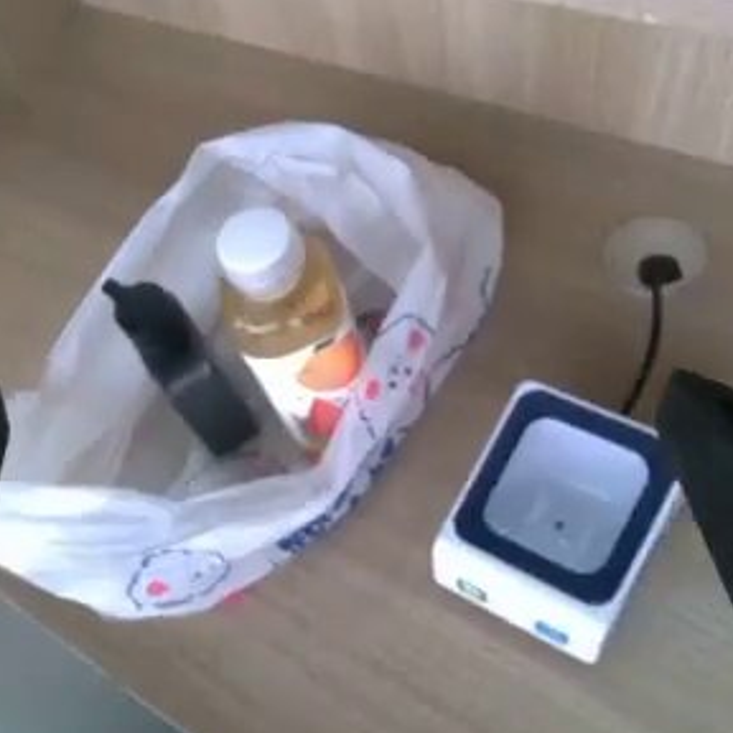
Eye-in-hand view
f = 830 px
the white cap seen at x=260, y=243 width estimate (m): 0.042
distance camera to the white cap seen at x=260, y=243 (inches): 14.5
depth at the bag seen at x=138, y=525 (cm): 41.5
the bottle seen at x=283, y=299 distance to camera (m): 0.386
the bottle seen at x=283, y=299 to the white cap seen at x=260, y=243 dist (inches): 1.2
